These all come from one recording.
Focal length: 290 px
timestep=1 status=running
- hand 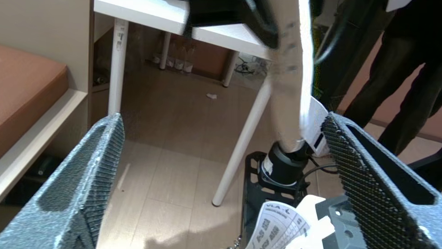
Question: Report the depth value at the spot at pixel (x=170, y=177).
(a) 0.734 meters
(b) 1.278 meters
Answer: (b)

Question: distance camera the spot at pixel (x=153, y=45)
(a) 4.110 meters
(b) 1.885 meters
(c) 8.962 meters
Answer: (b)

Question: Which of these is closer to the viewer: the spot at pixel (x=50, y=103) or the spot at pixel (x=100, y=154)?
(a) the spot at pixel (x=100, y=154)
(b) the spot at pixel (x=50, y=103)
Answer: (a)

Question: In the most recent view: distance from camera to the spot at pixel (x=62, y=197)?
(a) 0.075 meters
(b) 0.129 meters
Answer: (a)

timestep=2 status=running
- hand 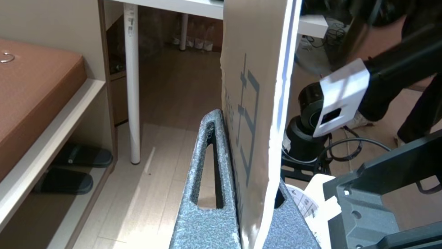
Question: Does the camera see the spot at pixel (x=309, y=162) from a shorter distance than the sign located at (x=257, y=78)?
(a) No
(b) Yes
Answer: (a)

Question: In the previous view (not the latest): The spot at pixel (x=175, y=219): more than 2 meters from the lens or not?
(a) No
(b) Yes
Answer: (a)

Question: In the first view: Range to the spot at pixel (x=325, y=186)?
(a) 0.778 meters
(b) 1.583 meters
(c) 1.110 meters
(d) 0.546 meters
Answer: (b)

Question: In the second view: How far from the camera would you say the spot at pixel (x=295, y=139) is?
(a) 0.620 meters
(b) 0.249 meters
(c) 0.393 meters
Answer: (a)

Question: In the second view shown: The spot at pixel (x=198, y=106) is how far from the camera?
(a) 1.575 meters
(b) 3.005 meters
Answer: (a)

